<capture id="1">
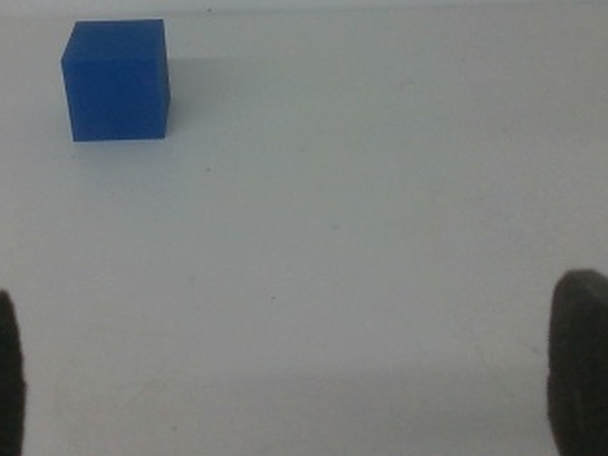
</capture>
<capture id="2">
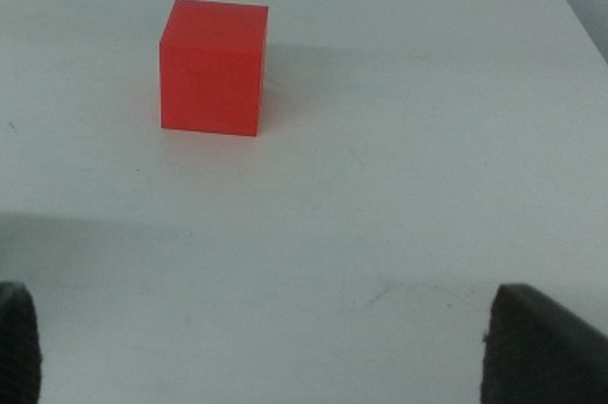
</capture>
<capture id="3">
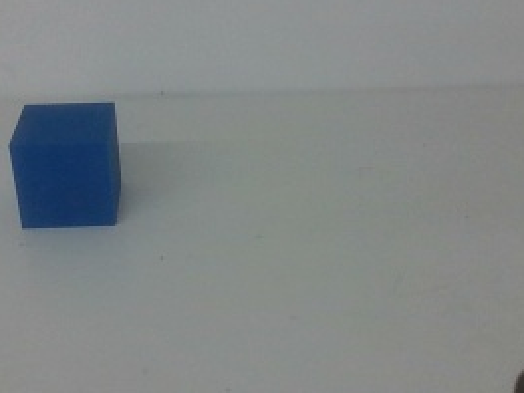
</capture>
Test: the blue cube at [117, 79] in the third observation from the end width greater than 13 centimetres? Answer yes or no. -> No
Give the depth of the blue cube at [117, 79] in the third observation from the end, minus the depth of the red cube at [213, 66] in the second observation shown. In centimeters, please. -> 11 centimetres
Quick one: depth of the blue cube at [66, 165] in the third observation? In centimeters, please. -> 47 centimetres
